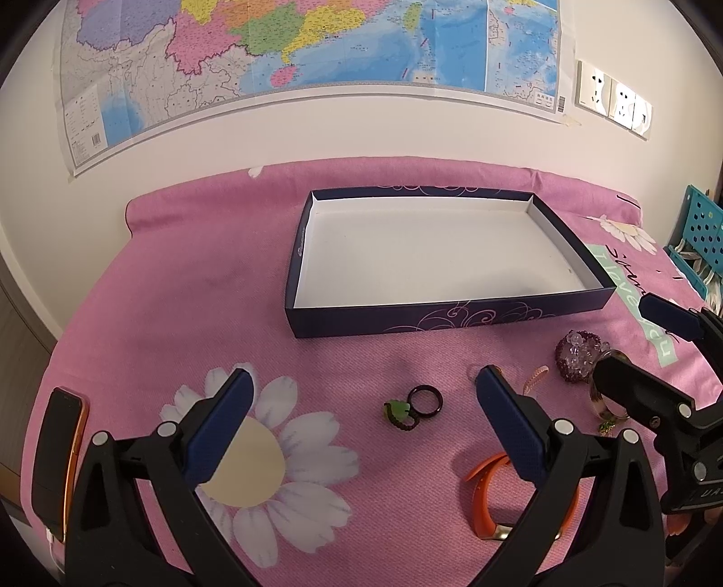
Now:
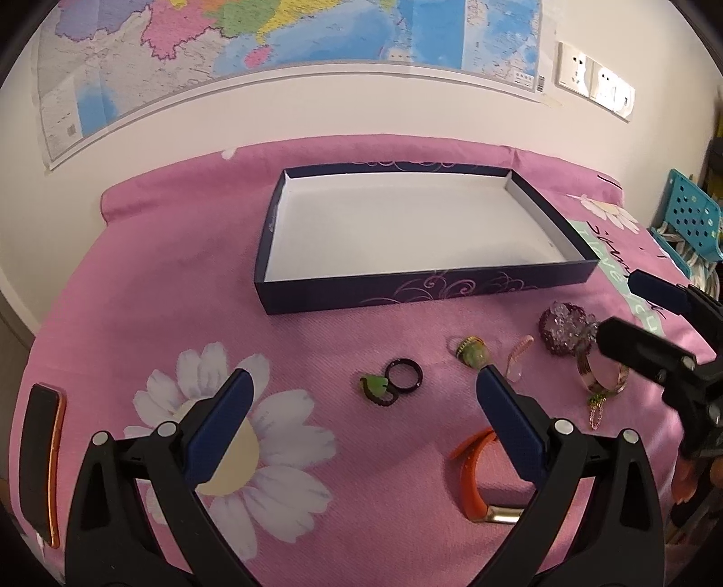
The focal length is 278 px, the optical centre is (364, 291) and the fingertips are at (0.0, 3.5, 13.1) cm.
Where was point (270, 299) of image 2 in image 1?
[299, 324]
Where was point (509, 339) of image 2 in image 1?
[526, 368]
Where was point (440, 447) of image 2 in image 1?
[456, 469]
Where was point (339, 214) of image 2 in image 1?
[366, 239]
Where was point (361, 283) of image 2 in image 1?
[388, 312]
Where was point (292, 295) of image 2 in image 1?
[321, 321]
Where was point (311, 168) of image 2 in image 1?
[338, 191]
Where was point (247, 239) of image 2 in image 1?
[275, 262]
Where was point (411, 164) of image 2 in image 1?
[436, 189]
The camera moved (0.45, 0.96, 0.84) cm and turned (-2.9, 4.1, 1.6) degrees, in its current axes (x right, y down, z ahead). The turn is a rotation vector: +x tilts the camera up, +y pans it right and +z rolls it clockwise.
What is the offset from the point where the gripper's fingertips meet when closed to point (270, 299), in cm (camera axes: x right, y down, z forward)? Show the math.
Same point in image 1: (299, 324)
Lens distortion: too large to triangulate
Depth by eye: about 17.4 cm
Right of the camera: about -6.1 cm
Down from the camera: about 0.5 cm
From the fingertips = (right, down, depth) - fingertips = (-6.1, 0.5, 17.4) - (0.0, 3.5, 13.1) = (-6.1, -3.0, 4.3) cm
Would closing now pinch that exact spot? no
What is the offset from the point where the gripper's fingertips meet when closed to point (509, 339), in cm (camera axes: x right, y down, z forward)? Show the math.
Same point in image 1: (526, 368)
Lens distortion: too large to triangulate
Depth by eye: about 17.3 cm
Right of the camera: about 10.2 cm
Down from the camera: about 3.4 cm
From the fingertips = (right, down, depth) - fingertips = (10.2, 3.4, 17.3) - (0.0, 3.5, 13.1) = (10.2, -0.1, 4.2) cm
Would closing now pinch that exact spot? no
